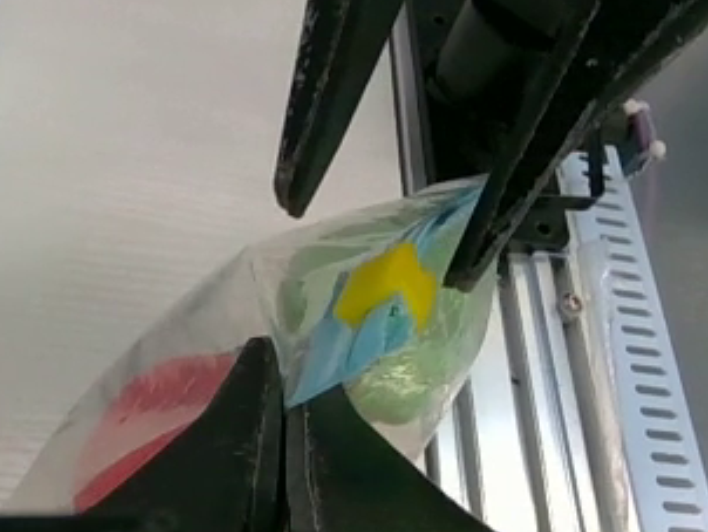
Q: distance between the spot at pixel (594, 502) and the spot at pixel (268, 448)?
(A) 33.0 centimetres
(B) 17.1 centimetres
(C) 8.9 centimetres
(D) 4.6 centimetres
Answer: (A) 33.0 centimetres
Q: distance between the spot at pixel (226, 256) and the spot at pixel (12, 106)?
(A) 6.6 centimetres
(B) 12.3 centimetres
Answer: (B) 12.3 centimetres
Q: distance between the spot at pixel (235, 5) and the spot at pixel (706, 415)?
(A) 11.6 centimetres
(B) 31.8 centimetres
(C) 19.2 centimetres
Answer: (B) 31.8 centimetres
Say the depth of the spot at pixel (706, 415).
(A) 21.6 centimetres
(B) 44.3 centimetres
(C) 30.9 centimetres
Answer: (B) 44.3 centimetres
